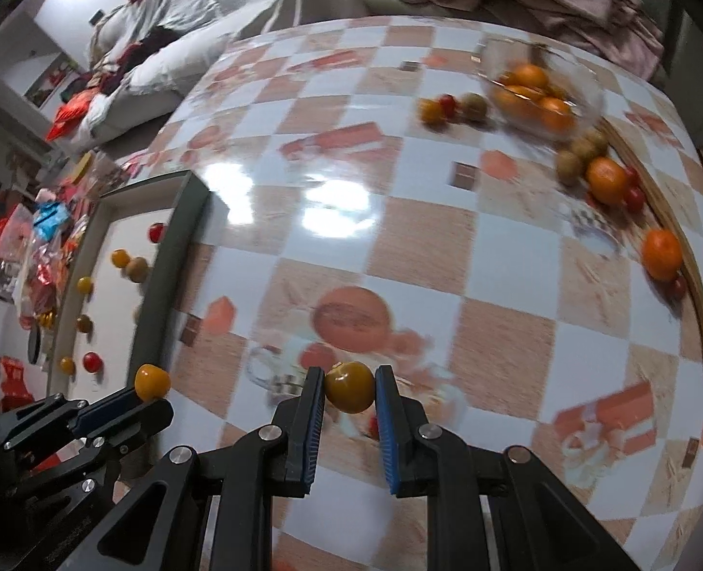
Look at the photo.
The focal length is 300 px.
the darker yellow tomato located at column 351, row 387 z-depth	4 in
camera depth of the point at column 279, row 385	7 in
measured depth of the point at column 387, row 61	11 in
the point at column 250, row 354 distance from viewpoint	8 in
the point at column 160, row 362 observed depth	8 in
farther item, the point at column 297, row 207 vs the point at column 228, row 421	the point at column 297, row 207
